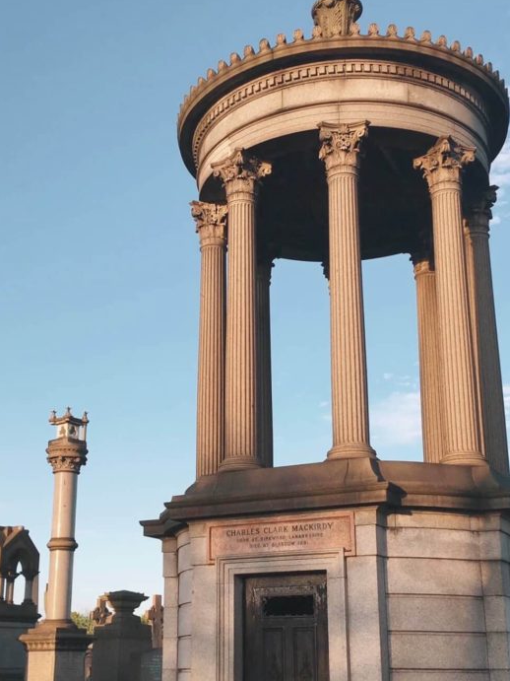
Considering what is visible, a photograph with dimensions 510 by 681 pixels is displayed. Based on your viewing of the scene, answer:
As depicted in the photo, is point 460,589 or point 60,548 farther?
point 60,548

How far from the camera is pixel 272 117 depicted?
14.7 meters

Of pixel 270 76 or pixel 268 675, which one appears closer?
pixel 268 675

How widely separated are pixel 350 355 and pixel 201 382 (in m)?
3.07

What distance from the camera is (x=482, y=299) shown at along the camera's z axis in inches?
613

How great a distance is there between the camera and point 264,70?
14808 mm

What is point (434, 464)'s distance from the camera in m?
12.2

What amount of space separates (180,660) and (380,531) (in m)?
3.86

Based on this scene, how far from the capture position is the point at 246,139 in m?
14.9

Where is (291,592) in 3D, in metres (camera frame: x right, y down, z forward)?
(0.51, 3.43, 11.83)

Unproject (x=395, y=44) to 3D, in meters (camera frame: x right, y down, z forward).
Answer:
(2.22, -4.66, 14.32)

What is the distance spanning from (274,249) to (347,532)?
825 centimetres

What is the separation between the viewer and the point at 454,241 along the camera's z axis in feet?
46.1

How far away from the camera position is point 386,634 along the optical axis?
11067mm

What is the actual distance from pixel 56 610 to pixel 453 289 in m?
15.5

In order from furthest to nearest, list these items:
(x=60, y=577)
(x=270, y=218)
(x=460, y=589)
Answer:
(x=60, y=577) > (x=270, y=218) > (x=460, y=589)

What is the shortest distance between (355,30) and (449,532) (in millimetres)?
8203

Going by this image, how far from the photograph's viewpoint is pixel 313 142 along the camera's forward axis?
14822mm

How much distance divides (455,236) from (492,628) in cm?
606

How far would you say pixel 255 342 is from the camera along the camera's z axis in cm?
1389

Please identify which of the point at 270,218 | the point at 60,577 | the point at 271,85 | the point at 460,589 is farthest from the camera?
the point at 60,577

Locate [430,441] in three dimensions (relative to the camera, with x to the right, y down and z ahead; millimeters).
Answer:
(3322, 1901, 16635)
